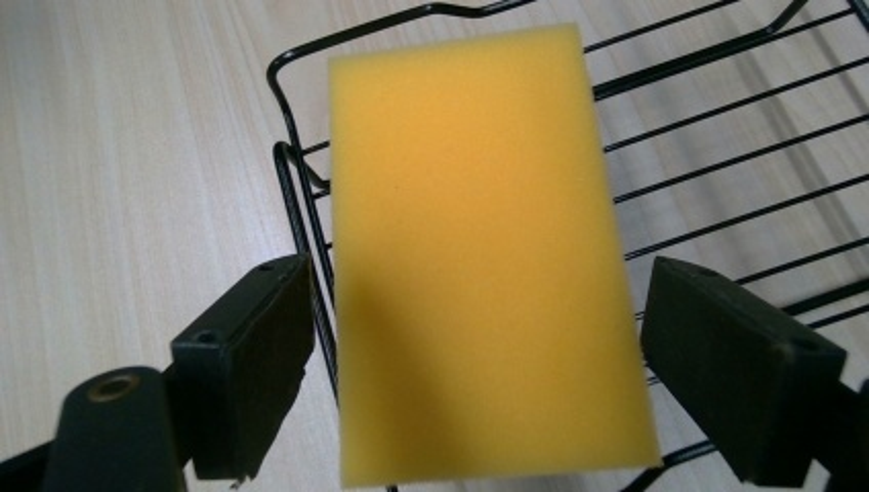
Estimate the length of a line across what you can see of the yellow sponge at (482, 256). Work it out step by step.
Physical size ~ 6.6 cm
Opposite edges: (338, 269), (617, 244)
Size in pixels = sqrt((617 - 338)**2 + (269 - 244)**2) = 280 px
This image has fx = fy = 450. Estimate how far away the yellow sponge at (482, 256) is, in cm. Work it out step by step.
Distance = focal length * physical size / size in pixels = 450 * 6.6 / 280 = 10.6 cm
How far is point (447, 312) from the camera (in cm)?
10.2
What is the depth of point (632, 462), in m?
0.092
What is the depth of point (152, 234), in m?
0.192
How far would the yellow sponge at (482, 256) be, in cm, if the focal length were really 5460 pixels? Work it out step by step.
Distance = focal length * physical size / size in pixels = 5460 * 6.6 / 280 = 128.7 cm
